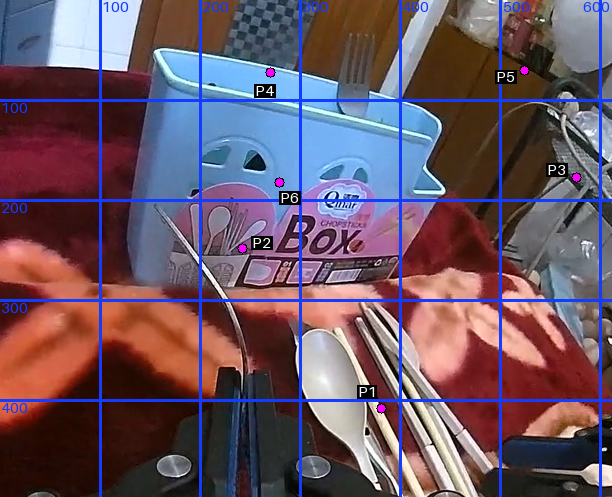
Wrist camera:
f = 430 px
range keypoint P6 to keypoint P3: 484 mm
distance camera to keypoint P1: 203 mm
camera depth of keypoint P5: 879 mm
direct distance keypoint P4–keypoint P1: 189 mm
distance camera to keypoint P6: 207 mm
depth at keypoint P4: 230 mm
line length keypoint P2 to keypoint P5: 962 mm
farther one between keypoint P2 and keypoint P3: keypoint P3
